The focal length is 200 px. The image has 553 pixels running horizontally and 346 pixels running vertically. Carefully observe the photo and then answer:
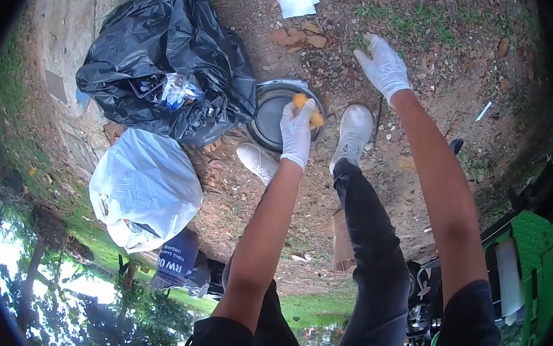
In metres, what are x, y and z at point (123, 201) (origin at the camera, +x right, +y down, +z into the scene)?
(-0.552, 0.104, 0.561)

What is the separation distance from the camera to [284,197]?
14.81 inches

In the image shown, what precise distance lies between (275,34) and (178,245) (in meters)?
1.626

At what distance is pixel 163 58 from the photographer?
42.6 cm

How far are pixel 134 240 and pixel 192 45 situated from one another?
0.852 metres

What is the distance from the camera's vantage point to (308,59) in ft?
1.720

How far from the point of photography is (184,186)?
782 millimetres

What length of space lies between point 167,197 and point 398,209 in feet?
3.680

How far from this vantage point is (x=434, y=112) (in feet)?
1.748

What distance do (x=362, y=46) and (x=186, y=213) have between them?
0.910 meters

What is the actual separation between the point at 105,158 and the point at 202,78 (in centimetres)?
64.3

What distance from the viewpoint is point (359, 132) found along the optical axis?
0.608m

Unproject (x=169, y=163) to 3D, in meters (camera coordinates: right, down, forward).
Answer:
(-0.438, -0.039, 0.734)

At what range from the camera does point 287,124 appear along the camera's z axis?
0.409 meters

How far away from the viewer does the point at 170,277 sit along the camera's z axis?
134.4 cm

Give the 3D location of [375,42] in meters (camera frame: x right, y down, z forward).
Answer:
(0.200, -0.267, 0.308)

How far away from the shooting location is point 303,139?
1.292 ft

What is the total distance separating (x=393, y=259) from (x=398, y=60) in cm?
40.9

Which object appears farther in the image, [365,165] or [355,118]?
[365,165]
